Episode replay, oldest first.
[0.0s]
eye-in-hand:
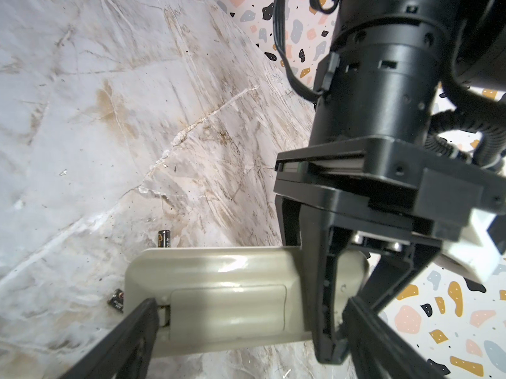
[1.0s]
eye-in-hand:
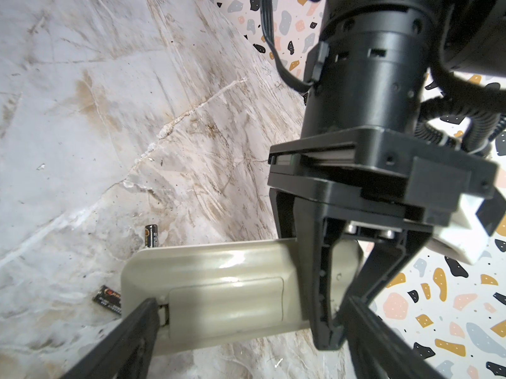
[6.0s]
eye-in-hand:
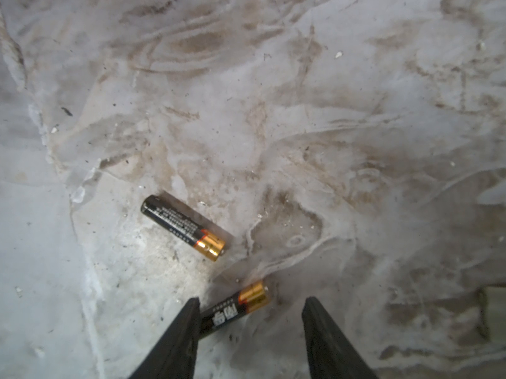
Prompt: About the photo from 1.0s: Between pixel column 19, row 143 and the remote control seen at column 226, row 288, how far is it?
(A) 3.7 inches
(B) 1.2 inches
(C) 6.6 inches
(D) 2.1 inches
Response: C

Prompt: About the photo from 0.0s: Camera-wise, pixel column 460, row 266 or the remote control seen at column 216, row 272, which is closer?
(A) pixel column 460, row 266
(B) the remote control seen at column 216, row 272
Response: B

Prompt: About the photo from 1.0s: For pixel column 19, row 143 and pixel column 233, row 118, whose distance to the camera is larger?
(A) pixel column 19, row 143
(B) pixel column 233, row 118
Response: B

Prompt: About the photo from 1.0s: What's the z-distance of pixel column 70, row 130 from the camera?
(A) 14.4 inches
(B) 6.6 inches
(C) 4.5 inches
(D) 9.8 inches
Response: B

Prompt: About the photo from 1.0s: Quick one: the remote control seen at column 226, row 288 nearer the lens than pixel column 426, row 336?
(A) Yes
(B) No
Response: A

